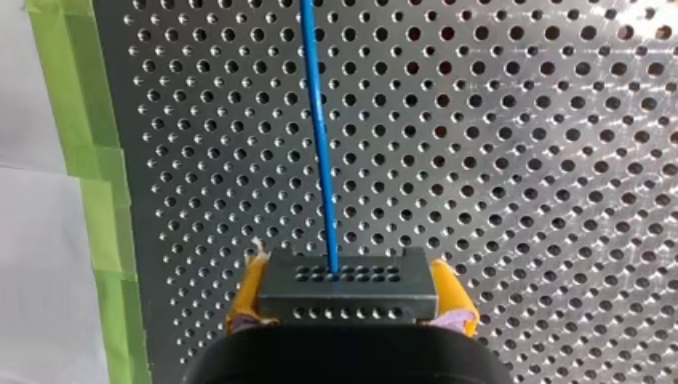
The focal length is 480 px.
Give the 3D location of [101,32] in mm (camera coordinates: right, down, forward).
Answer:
(-164, -118, 332)

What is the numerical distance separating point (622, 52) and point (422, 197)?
5.75 inches

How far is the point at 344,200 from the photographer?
0.345 metres

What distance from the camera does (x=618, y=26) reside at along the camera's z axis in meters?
0.277

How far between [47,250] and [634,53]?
0.461 metres

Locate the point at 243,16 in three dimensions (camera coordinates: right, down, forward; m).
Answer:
(-0.063, -0.122, 0.313)

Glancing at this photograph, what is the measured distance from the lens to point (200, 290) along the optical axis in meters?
0.398

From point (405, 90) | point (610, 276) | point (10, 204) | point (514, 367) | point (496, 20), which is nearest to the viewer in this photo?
point (496, 20)

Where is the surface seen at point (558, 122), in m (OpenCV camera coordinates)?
(0.137, -0.052, 0.303)

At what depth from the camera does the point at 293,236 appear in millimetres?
364

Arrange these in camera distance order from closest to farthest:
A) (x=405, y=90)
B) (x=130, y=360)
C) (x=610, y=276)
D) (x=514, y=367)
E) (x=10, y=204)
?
(x=405, y=90) → (x=610, y=276) → (x=514, y=367) → (x=10, y=204) → (x=130, y=360)

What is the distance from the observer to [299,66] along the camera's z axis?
0.316m

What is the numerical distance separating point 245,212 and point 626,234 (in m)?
0.265

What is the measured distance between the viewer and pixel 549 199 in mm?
320

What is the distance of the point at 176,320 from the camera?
16.30 inches

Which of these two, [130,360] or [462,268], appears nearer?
[462,268]

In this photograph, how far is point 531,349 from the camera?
14.33 inches

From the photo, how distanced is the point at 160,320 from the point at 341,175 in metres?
0.212

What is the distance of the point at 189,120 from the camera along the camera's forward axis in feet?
1.127

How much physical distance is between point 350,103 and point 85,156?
209 millimetres

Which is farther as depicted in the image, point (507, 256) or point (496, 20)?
point (507, 256)

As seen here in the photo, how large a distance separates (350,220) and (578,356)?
19.7cm

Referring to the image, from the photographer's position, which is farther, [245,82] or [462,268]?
[462,268]
